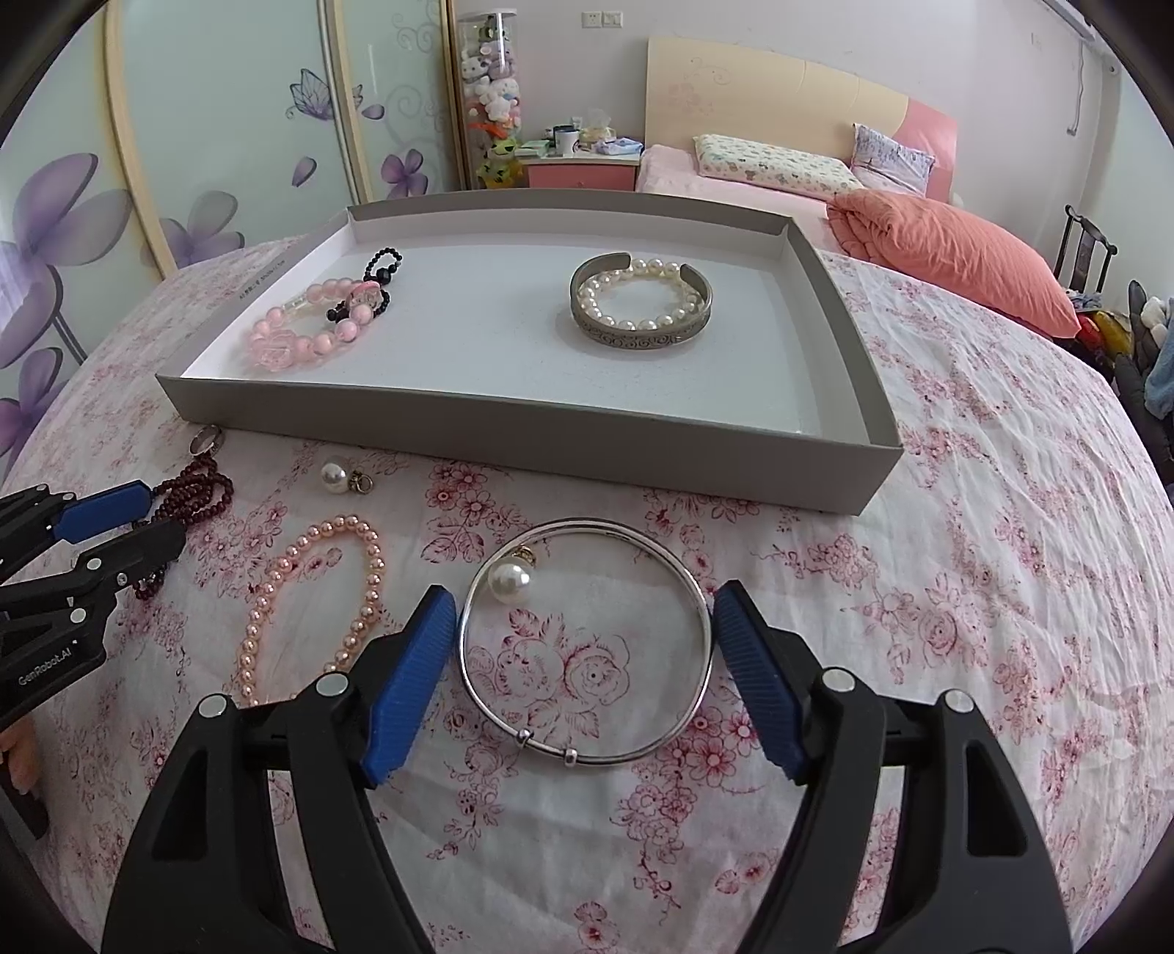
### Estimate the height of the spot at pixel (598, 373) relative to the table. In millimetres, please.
Its height is 0 mm.

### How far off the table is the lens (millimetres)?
It's 121 mm up.

